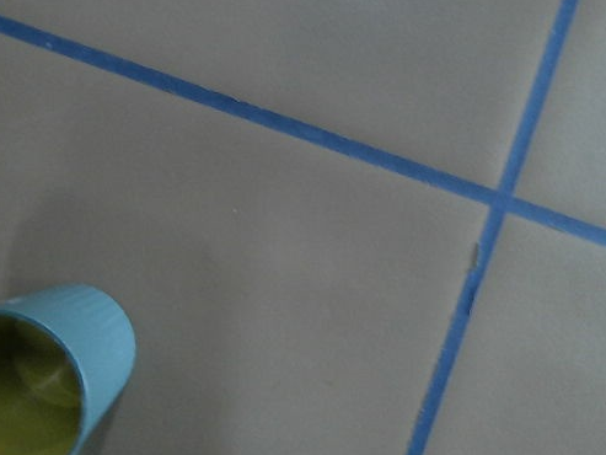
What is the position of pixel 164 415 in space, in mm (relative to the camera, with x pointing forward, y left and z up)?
(348, 85, -114)

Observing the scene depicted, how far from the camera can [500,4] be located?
1.135 feet

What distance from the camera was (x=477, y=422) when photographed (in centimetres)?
35.8

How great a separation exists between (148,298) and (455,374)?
7.62 inches

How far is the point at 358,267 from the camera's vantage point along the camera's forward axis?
349 mm

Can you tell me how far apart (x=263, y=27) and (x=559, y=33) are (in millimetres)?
181

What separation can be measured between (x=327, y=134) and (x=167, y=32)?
11.4 centimetres

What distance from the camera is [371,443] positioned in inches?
13.97

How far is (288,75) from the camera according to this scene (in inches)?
13.45

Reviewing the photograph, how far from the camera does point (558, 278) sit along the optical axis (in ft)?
1.17

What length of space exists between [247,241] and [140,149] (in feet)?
0.28

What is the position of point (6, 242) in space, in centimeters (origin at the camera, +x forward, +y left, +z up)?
(33.7, 17.9, -0.9)

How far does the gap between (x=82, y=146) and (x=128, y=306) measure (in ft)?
0.33

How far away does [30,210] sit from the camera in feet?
1.11

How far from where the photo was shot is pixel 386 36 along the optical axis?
343mm

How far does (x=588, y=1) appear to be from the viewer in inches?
13.72

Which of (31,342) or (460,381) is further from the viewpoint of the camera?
(460,381)

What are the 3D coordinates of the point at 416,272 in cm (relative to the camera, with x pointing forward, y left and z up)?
(35.1, -6.9, -2.7)

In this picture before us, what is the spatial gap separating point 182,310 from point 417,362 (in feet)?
0.48
